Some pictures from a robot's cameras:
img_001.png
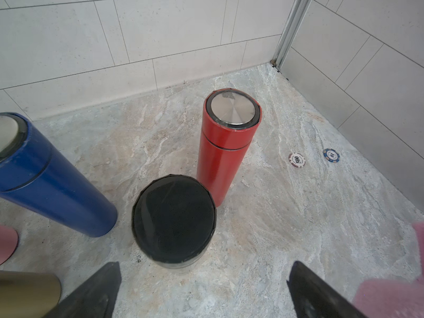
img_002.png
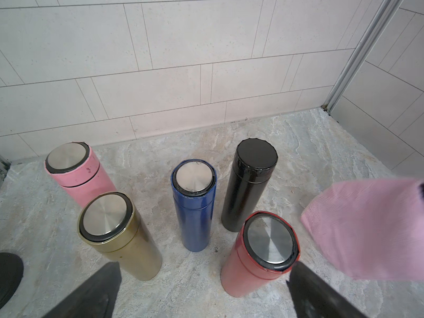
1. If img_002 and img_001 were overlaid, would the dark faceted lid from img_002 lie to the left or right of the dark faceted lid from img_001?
right
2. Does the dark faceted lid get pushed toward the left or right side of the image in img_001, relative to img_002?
left
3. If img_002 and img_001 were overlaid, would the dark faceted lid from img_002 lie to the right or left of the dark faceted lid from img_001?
right
